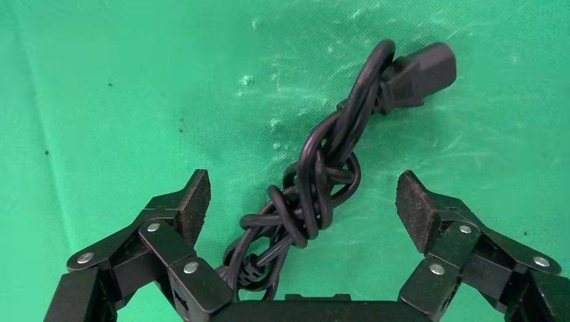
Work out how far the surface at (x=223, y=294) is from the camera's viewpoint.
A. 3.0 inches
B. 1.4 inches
A.
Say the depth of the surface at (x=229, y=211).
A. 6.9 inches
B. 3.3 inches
A.
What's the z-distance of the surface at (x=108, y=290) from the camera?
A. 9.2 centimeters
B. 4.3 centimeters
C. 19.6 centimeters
A.
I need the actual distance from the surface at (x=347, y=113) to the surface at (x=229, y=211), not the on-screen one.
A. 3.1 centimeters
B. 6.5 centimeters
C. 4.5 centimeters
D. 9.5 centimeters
D.
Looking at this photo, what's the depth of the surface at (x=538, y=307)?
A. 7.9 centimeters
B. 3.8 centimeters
A.
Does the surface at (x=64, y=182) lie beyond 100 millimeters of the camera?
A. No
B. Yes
B.
